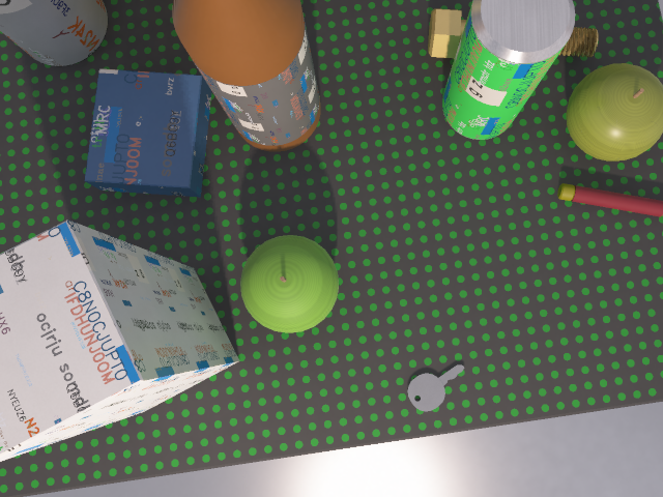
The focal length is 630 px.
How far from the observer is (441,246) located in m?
0.434

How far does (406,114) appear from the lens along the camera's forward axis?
44.8cm

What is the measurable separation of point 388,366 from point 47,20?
0.313m

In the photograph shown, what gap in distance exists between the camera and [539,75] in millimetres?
336

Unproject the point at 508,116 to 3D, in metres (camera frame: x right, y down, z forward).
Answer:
(0.113, -0.084, 0.396)

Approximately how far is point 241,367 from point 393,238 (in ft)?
0.445

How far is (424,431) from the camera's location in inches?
16.45

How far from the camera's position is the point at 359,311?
43.1 centimetres

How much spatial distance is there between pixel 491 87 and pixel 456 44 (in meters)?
0.091

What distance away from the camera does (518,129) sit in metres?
0.442

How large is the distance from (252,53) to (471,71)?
125 mm

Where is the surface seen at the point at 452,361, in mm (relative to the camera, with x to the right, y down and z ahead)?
(82, 77, 423)

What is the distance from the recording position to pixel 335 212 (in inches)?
17.38

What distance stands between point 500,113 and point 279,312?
0.183 m

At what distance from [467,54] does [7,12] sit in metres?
0.275

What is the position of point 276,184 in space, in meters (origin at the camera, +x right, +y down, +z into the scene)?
(-0.039, -0.045, 0.446)

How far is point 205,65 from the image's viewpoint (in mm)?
317

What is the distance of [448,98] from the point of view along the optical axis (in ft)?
1.369
